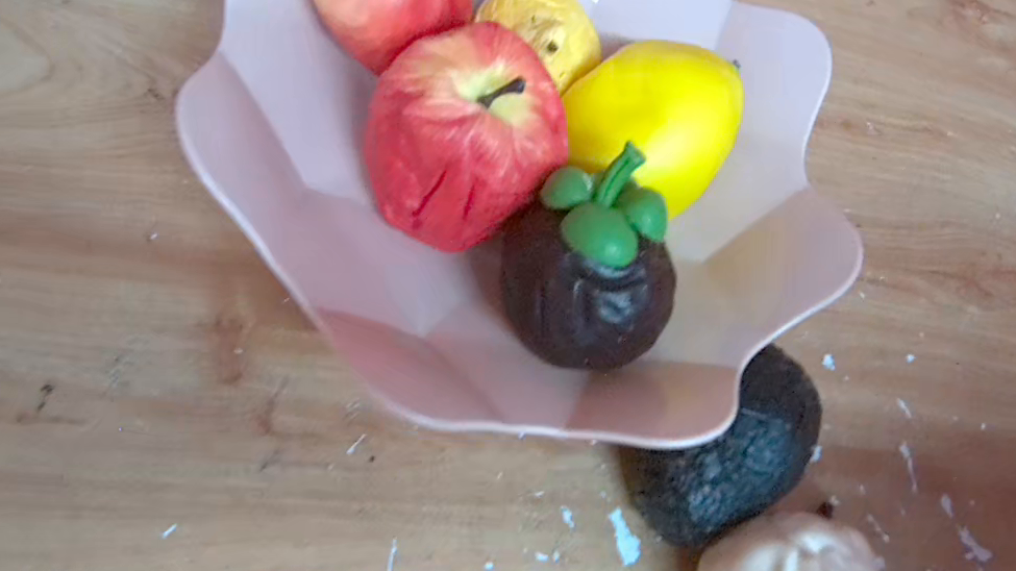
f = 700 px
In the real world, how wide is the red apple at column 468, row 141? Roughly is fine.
3 in
